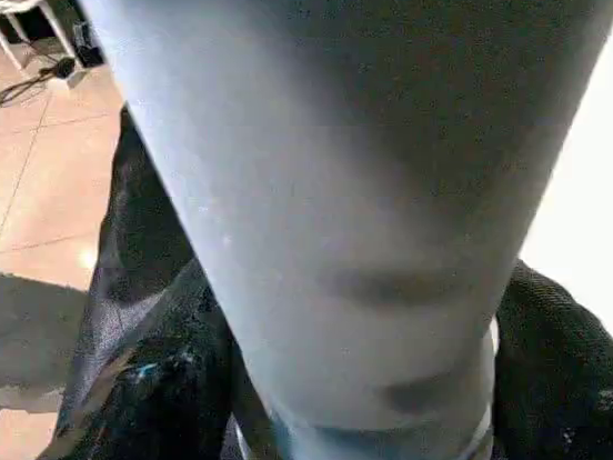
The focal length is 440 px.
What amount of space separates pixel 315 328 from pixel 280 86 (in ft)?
0.10

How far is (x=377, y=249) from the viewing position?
0.05 meters

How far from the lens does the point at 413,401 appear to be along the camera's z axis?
6.7cm

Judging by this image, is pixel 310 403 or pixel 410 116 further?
pixel 310 403

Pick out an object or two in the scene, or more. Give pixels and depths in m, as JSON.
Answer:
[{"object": "tube", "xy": [345, 221], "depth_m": 0.044}]

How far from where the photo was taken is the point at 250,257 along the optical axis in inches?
2.03

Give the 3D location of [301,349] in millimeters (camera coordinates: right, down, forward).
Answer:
(-1, 16, 60)

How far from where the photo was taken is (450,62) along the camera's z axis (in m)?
0.03

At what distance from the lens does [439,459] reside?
76 mm

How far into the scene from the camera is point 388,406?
67 millimetres

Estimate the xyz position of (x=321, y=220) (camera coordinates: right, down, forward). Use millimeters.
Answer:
(2, -1, 45)

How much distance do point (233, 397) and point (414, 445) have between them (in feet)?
0.12

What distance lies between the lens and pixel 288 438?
0.08 metres

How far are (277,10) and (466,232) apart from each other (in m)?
0.03

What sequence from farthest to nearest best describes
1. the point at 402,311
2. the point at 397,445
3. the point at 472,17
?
1. the point at 397,445
2. the point at 402,311
3. the point at 472,17

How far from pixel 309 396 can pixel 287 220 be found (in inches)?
1.39

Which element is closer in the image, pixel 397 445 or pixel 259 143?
pixel 259 143

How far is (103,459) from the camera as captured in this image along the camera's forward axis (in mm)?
56
